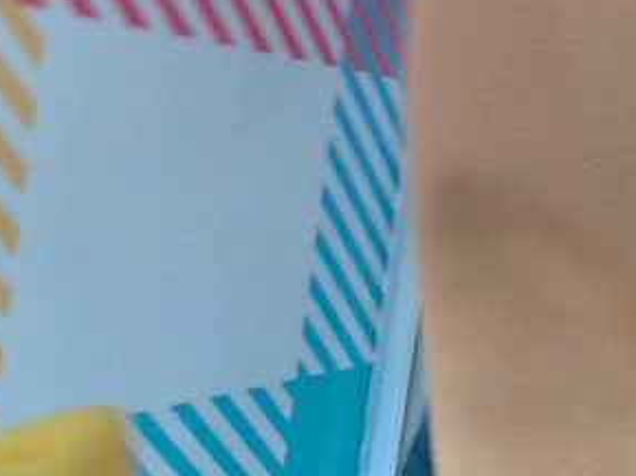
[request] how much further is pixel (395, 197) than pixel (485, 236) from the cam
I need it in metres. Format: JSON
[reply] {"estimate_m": 0.153}
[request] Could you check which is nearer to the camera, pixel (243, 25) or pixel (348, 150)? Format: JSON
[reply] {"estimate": "pixel (243, 25)"}
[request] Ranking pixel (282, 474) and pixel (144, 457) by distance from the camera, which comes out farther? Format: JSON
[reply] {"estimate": "pixel (282, 474)"}
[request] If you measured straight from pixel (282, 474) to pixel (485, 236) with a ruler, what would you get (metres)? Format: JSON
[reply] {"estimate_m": 0.160}
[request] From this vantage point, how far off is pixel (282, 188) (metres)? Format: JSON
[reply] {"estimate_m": 0.230}
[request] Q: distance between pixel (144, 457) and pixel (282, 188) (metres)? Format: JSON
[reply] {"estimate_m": 0.073}
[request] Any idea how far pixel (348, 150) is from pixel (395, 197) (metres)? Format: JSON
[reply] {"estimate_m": 0.026}
